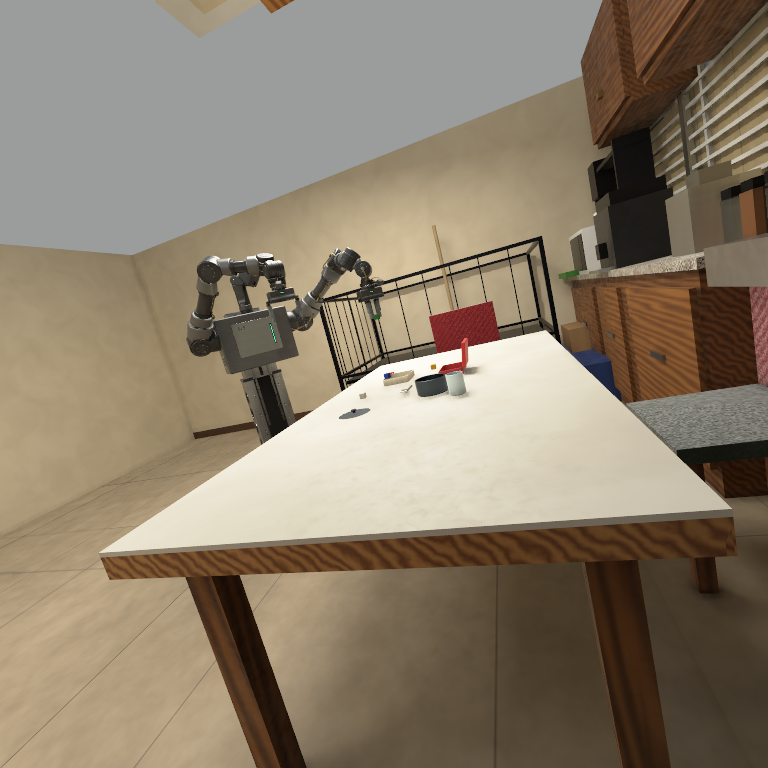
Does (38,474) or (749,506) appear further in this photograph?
(38,474)

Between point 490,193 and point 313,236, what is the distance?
202.6 centimetres

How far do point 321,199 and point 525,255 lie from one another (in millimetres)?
2358

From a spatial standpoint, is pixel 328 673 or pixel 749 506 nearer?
pixel 328 673

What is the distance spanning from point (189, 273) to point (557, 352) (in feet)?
16.716

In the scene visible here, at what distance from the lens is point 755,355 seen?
4.791ft

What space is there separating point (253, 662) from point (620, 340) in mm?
2627

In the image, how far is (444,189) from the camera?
4147 mm

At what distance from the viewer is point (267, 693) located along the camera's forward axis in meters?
0.906

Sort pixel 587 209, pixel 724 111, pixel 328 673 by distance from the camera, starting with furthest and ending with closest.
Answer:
pixel 587 209, pixel 724 111, pixel 328 673

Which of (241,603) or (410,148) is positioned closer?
(241,603)

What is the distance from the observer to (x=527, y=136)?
383.5 cm

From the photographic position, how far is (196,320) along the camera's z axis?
179.7 cm

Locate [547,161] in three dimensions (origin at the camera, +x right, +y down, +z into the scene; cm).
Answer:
(158.8, -216.0, 383.7)

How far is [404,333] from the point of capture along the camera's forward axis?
462.0 cm

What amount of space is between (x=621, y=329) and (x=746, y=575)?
160.6 centimetres

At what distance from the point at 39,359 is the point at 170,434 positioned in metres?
1.762

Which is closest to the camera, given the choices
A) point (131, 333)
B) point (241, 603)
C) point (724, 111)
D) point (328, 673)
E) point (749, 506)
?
point (241, 603)

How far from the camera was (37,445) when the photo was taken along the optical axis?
13.015ft

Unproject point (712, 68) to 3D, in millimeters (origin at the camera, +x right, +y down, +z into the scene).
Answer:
(1868, -1795, 2248)

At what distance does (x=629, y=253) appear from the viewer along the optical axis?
7.964 ft

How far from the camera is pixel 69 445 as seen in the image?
424.1 centimetres

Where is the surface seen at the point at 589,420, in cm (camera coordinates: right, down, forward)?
(41.5, 7.4, 79.9)
